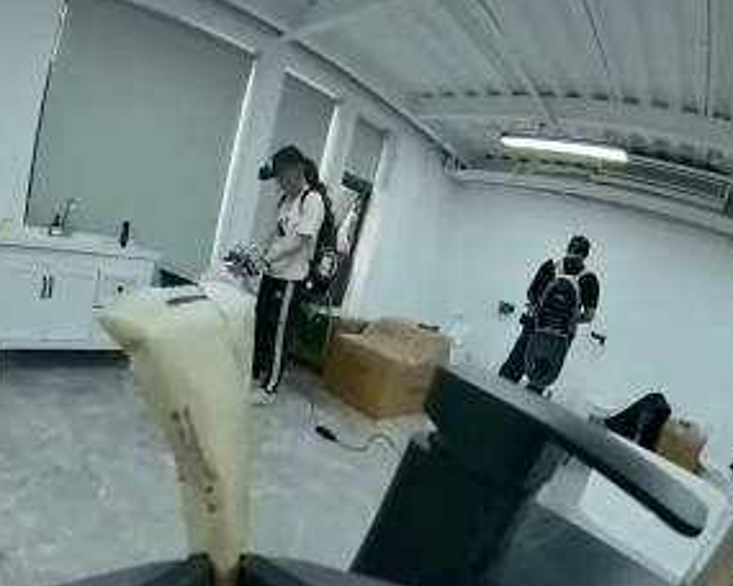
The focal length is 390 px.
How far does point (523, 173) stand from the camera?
4.756 metres

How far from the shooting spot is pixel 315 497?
60.79 inches

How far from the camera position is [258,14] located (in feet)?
8.694

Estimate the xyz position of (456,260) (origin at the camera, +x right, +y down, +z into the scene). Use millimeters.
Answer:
(1144, -413, 5249)

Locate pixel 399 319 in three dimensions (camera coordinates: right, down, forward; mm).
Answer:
(281, 221, 3371)

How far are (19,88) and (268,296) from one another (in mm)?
2060

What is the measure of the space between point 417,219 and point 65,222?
3.906m

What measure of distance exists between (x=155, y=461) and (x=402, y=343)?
216.2 centimetres

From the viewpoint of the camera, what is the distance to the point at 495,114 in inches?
145.43

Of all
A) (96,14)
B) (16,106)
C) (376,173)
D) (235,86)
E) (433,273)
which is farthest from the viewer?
(433,273)

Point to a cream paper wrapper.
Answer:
(196,451)

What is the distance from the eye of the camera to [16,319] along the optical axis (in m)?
1.473

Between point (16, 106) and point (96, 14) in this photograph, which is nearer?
point (16, 106)

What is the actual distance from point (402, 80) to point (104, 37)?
107.65 inches

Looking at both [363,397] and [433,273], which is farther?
[433,273]

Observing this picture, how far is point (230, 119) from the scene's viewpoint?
296.2 centimetres

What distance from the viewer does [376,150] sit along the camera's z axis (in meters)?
4.387

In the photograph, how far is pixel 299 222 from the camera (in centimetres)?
224.4
